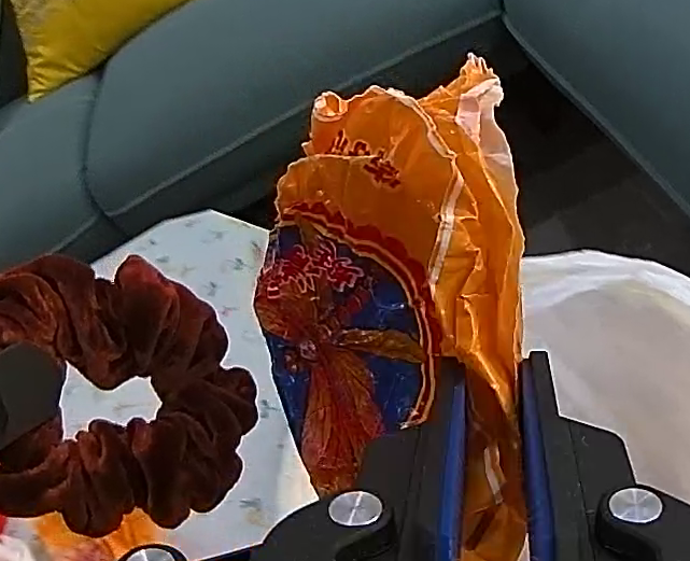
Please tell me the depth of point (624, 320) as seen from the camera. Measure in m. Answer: 0.357m.
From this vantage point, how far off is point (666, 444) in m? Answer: 0.406m.
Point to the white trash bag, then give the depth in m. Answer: (664, 353), 0.351m
